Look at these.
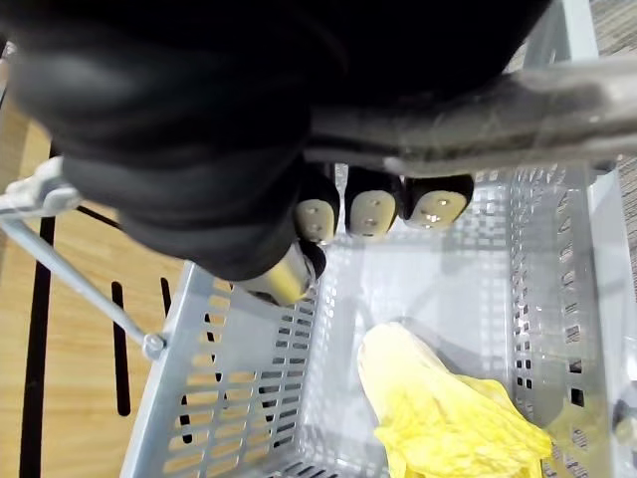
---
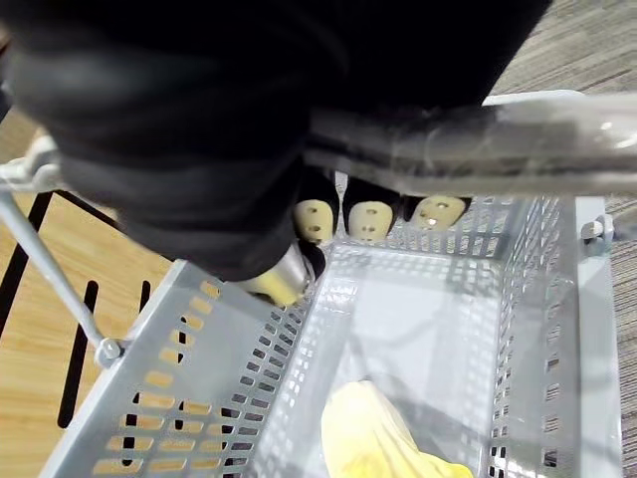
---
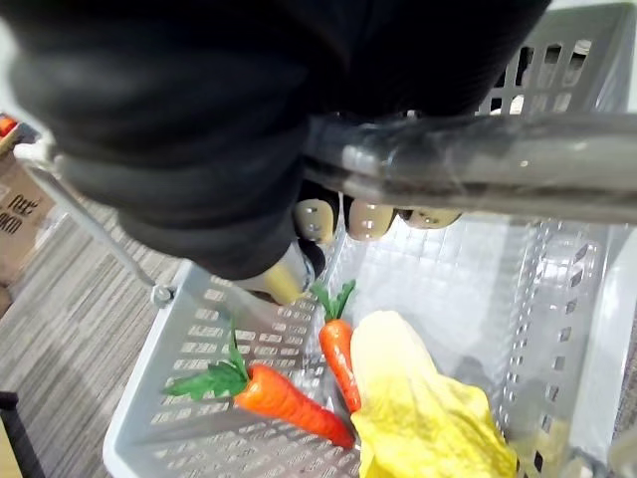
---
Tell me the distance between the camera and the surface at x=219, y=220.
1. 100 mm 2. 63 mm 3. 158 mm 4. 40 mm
2. 63 mm
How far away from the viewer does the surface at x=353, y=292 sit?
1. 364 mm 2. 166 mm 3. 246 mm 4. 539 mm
1. 364 mm
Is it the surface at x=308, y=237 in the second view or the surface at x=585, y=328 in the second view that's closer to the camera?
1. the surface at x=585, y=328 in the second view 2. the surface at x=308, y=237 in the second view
2. the surface at x=308, y=237 in the second view
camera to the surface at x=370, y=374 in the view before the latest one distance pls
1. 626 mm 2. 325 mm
2. 325 mm
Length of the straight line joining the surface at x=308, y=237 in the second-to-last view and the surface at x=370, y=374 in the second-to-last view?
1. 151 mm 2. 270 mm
2. 270 mm
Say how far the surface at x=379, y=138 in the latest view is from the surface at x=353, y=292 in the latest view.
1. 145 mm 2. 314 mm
2. 314 mm
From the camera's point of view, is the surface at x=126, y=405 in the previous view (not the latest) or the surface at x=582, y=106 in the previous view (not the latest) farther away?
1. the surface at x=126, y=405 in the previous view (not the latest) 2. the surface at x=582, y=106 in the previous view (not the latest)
1. the surface at x=126, y=405 in the previous view (not the latest)
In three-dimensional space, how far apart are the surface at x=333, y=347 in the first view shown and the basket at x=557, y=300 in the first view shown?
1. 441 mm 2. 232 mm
2. 232 mm
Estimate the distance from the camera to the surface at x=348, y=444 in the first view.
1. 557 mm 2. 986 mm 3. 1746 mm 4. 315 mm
4. 315 mm
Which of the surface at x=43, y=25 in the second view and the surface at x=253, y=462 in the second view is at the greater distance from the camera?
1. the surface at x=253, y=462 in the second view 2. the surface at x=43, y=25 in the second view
1. the surface at x=253, y=462 in the second view
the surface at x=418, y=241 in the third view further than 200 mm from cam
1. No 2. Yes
2. Yes
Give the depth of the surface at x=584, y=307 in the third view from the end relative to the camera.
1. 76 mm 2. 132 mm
2. 132 mm
